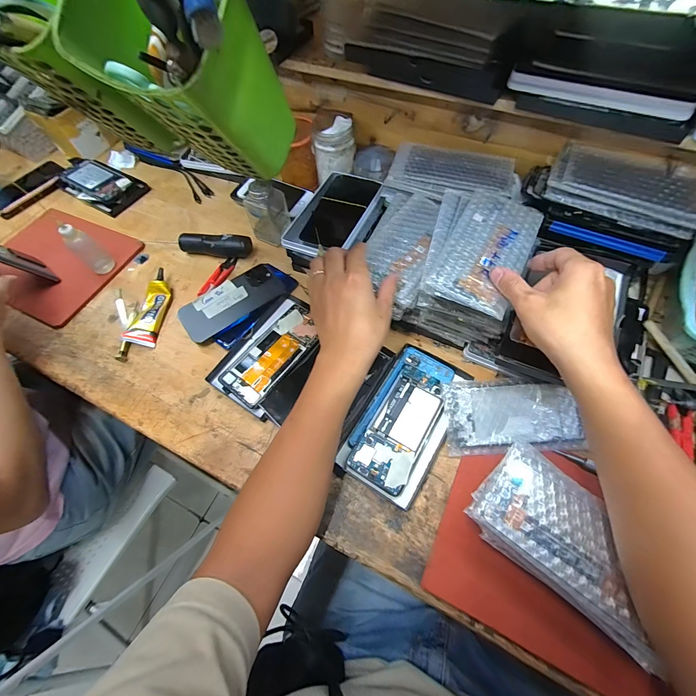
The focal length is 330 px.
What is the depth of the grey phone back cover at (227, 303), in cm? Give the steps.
Edges: (185, 330), (283, 273)
Actual span across the view ≈ 17.9 cm
Span in pixels = sqrt((283 - 185)^2 + (330 - 273)^2) = 113 px
Depth = focal length * actual span / span in pixels = 330 * 17.9 / 113 = 52.3 cm
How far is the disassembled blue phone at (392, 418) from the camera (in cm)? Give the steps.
Edges: (437, 360), (370, 487)
Actual span across the view ≈ 18.5 cm
Span in pixels = sqrt((437 - 370)^2 + (487 - 360)^2) = 144 px
Depth = focal length * actual span / span in pixels = 330 * 18.5 / 144 = 42.4 cm
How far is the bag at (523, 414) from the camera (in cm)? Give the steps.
Edges: (447, 419), (579, 413)
Actual span across the view ≈ 16.2 cm
Span in pixels = sqrt((579 - 447)^2 + (419 - 413)^2) = 132 px
Depth = focal length * actual span / span in pixels = 330 * 16.2 / 132 = 40.5 cm
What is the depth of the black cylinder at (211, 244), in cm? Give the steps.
Edges: (178, 244), (253, 246)
Actual span across the view ≈ 13.1 cm
Span in pixels = sqrt((253 - 178)^2 + (246 - 244)^2) = 75 px
Depth = focal length * actual span / span in pixels = 330 * 13.1 / 75 = 57.6 cm
